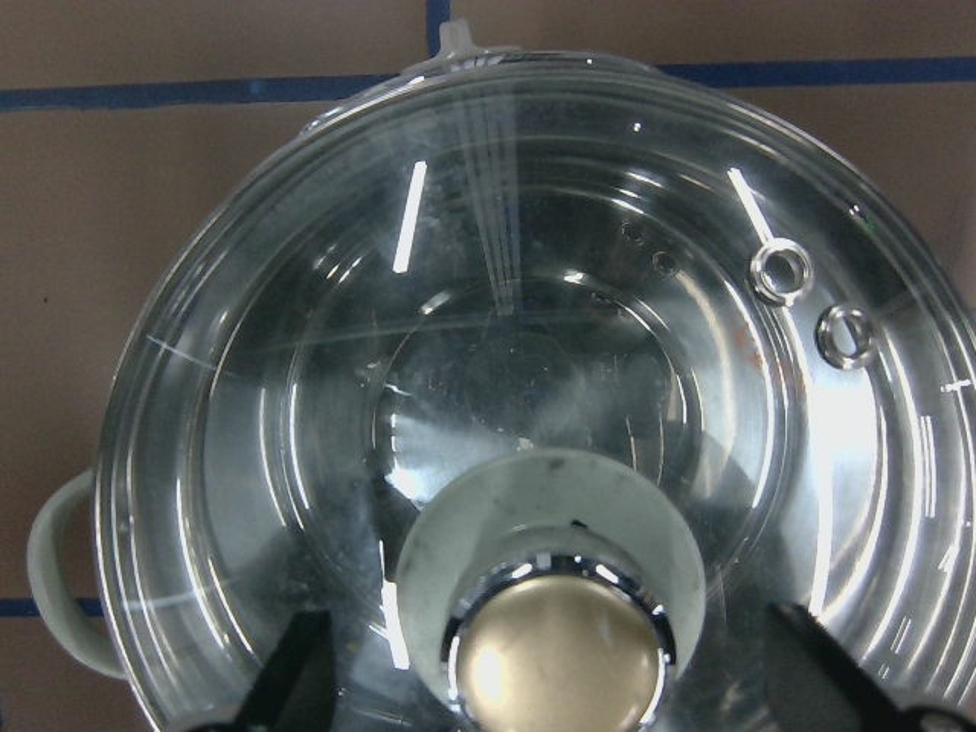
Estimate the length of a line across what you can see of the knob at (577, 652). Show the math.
True size ~ 4.0 cm
Opposite edges: (452, 652), (664, 652)
Size in the image = 664 - 452 = 212 px
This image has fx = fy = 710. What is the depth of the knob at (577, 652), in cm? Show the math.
Depth = focal length * true size / size in the image = 710 * 4.0 / 212 = 13.4 cm
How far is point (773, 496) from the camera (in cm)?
26.0
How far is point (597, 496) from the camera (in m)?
0.152
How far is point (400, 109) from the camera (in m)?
0.180
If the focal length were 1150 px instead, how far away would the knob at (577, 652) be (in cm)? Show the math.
Depth = focal length * true size / size in the image = 1150 * 4.0 / 212 = 21.7 cm
